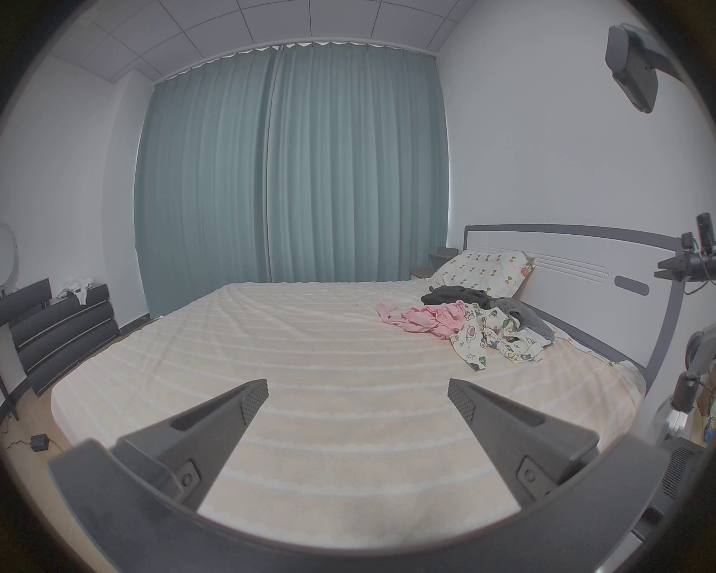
**the camera and pixel (476, 291) less than 0.5 m apart? True or false?**
false

**Depth of pixel (207, 380) from the viewer? No need to be exact. Reply in plain English.**
It's about 0.4 m away.

**How far from the camera would you say pixel (392, 130) is? No need to be exact. Reply in plain English.**
1.5 m from the camera.

**In this picture, how far from the camera is pixel (187, 300)? No need to be exact. Reply in plain English.**
That's 1.6 m.

**Say whether pixel (207, 178) is located less than 0.8 m from the camera that shot this. True or false?**
false

**Judge whether pixel (390, 183) lies more than 0.67 m away from the camera. True or false?**
true

